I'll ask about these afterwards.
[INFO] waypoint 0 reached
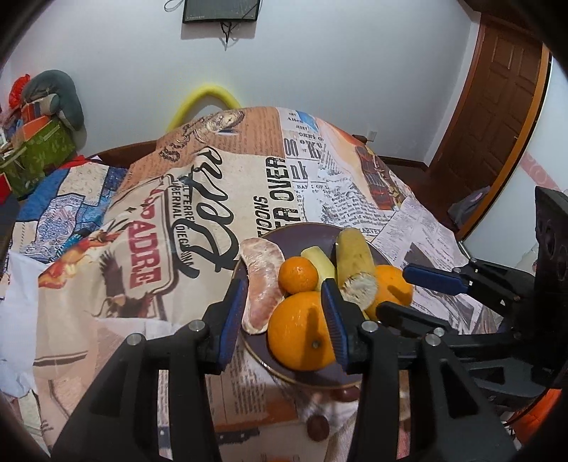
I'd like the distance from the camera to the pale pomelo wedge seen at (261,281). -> 201 mm.
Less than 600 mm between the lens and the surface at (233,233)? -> Yes.
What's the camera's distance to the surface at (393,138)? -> 1666 mm.
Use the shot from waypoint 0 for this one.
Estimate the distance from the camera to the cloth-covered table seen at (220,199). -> 330 mm.
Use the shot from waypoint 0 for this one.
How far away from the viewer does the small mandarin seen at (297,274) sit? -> 182 mm.
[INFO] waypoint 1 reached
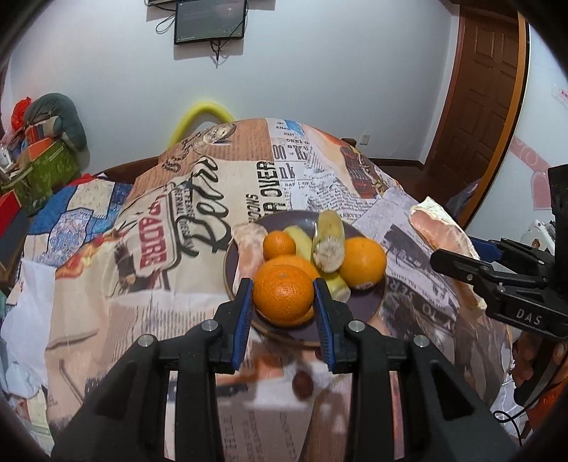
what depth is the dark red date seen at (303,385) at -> 162 mm.
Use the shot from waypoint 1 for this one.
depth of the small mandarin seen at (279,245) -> 221 mm.
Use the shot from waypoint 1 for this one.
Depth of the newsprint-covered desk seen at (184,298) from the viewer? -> 208 mm.
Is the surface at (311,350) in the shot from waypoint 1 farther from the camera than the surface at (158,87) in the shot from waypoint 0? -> No.
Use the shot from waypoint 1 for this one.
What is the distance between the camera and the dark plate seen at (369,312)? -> 212 mm.
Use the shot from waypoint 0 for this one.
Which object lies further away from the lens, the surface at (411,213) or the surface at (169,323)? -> The surface at (411,213).
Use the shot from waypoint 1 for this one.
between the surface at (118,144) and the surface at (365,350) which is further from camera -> The surface at (118,144).
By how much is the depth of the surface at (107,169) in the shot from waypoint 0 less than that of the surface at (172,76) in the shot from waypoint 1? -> 351 mm.
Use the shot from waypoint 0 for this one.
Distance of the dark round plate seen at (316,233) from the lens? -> 270 mm.
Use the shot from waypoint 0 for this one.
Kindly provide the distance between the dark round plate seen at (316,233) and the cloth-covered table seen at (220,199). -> 161 mm.
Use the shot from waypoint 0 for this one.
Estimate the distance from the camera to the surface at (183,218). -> 278 mm.
